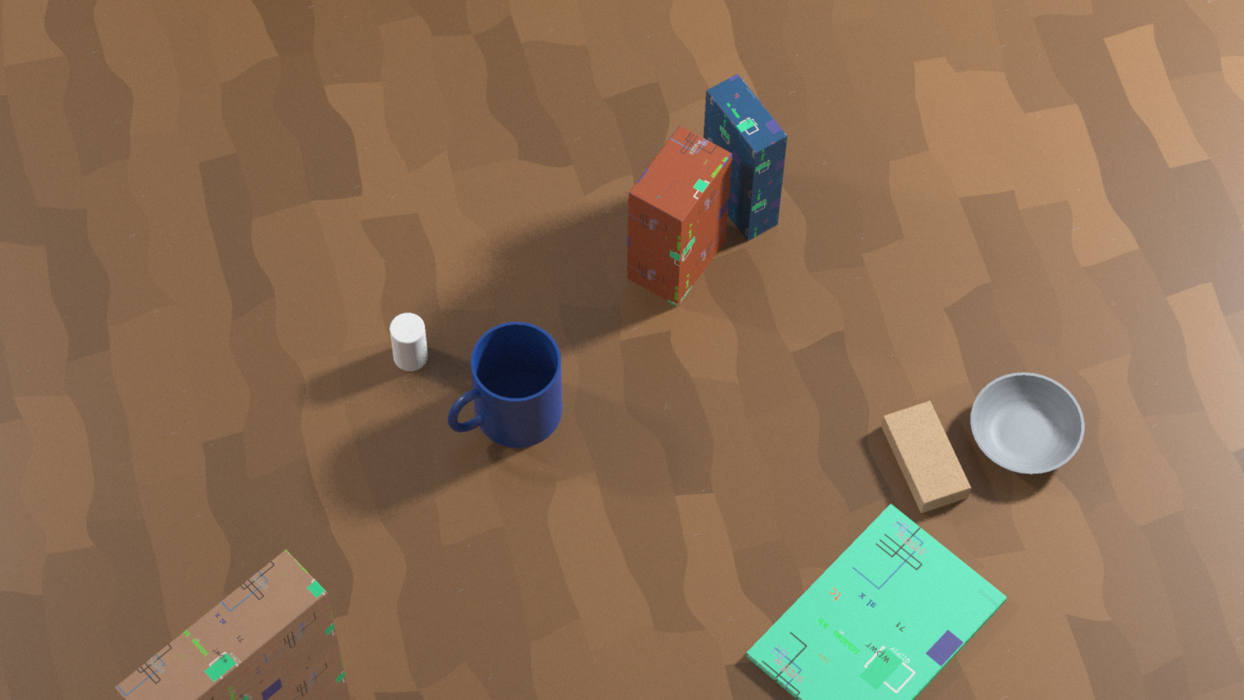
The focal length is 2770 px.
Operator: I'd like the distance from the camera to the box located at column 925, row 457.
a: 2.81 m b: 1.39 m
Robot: a
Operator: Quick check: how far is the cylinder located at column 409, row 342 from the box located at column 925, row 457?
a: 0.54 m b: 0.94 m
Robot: a
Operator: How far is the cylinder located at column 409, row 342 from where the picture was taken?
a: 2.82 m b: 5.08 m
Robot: a
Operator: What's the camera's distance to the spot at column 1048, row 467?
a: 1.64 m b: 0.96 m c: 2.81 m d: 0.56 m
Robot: c
